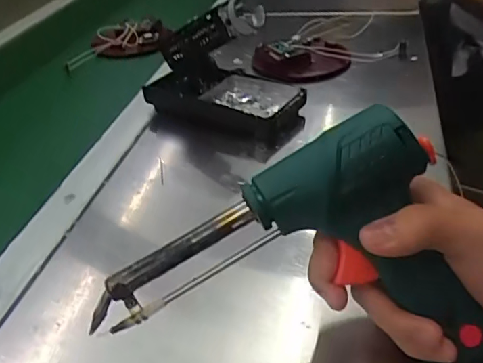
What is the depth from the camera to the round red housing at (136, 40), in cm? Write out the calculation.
Edges: (90, 44), (172, 31)
True size parallel to the image plane ≈ 12.3 cm
Apparent size = √((172 − 90)² + (44 − 31)²) = 83 px
Focal length ≈ 500 px
Depth = focal length × true size / apparent size = 500 × 12.3 / 83 = 74.1 cm
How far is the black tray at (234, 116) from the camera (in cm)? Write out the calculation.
Edges: (142, 87), (299, 122)
True size parallel to the image plane ≈ 17.2 cm
Apparent size = √((299 − 142)² + (122 − 87)²) = 161 px
Depth = focal length × true size / apparent size = 500 × 17.2 / 161 = 53.4 cm
